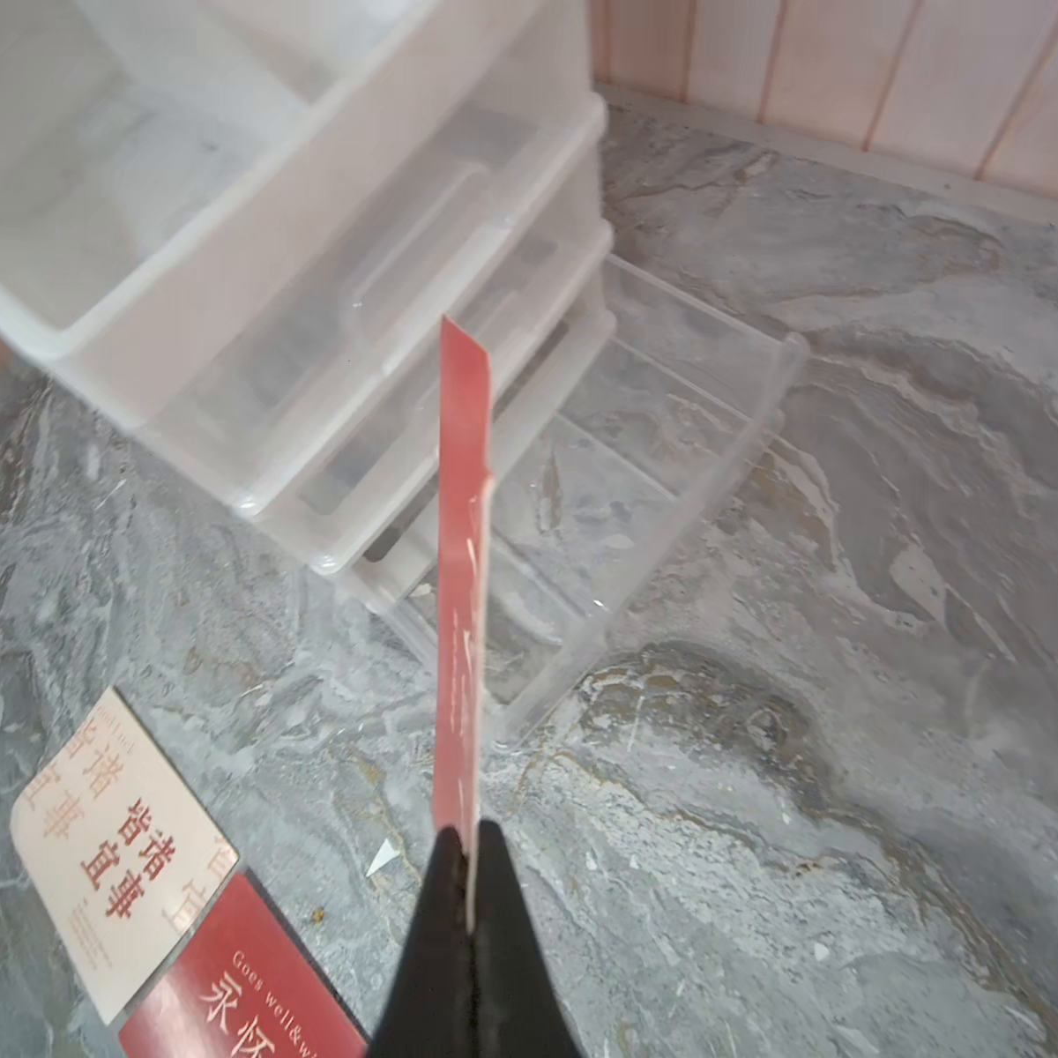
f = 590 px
Euclidean distance the card at [128, 857] to the red postcard at [239, 1001]: 0.10 metres
the card at [128, 857] physical width: 0.10 metres
depth at the card at [128, 857]: 0.34 metres
